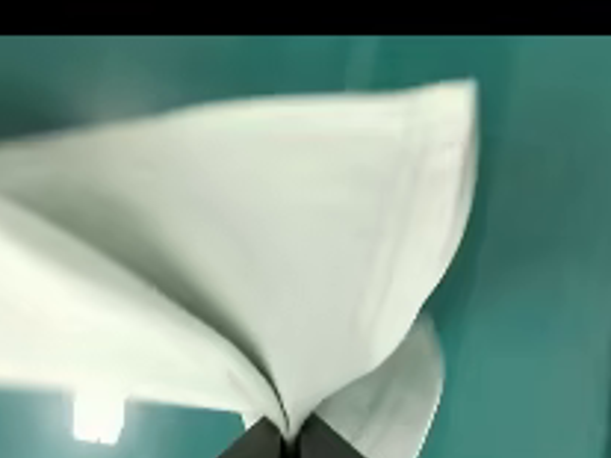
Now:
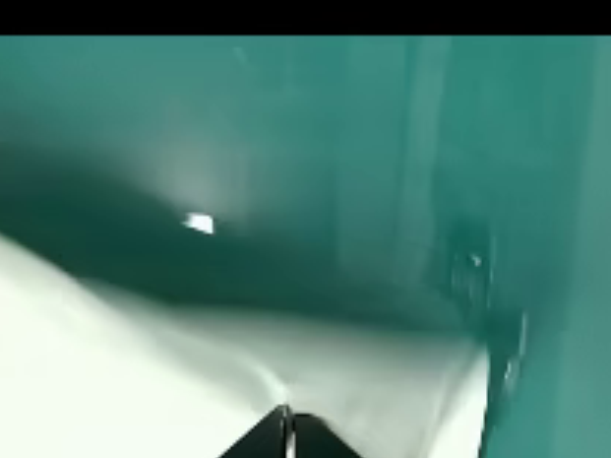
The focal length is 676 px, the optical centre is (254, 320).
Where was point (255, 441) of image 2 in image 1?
on the gripper
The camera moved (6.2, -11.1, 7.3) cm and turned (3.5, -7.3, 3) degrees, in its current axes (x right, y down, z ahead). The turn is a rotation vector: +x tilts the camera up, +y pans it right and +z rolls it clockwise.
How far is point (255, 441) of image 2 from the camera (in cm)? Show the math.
Same point in image 1: it moves with the camera, so can't triangulate
Depth by eye ≈ 14.2 cm
